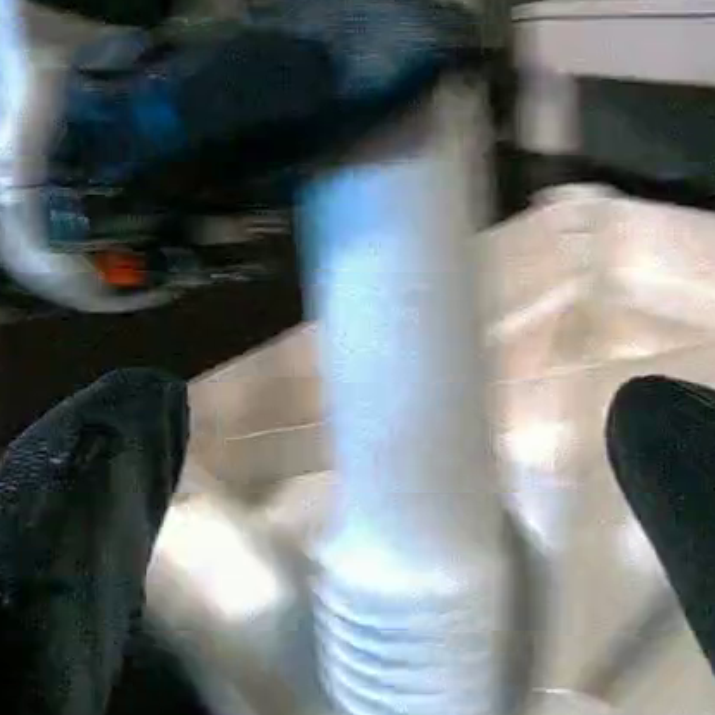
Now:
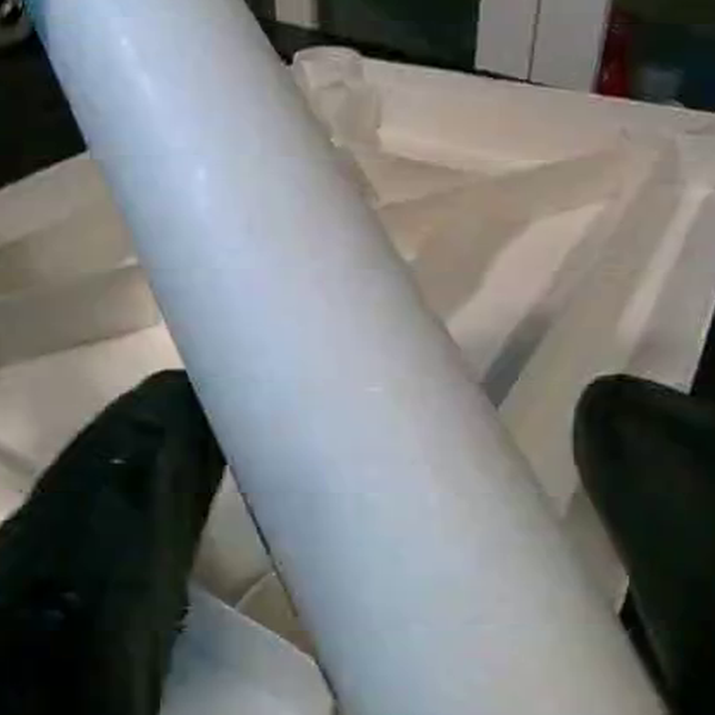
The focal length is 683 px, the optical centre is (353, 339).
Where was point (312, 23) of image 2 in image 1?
[566, 152]
